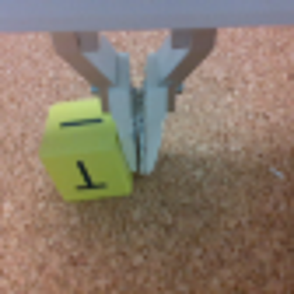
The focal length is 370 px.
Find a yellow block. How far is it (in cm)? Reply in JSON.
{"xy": [78, 148], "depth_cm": 15.5}
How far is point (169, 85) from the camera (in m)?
0.143
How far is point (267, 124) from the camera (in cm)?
19.2
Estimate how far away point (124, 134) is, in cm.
16.1
